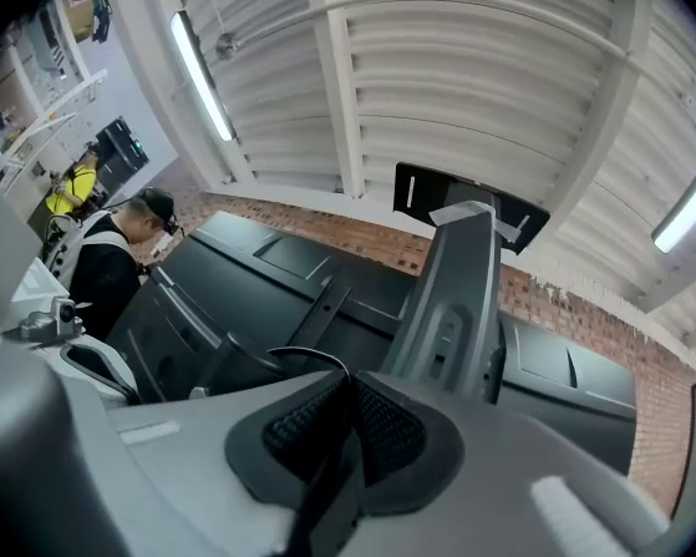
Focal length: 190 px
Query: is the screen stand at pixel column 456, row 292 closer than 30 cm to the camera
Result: Yes.
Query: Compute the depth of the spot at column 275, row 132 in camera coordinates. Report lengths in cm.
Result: 140.1 cm.
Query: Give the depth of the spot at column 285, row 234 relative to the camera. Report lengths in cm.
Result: 37.7 cm.
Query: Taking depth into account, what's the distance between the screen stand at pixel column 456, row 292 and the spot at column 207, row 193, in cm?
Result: 294.2 cm.
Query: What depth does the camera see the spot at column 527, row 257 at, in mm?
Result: 975 mm.
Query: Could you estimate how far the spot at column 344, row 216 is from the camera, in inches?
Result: 53.4 in.
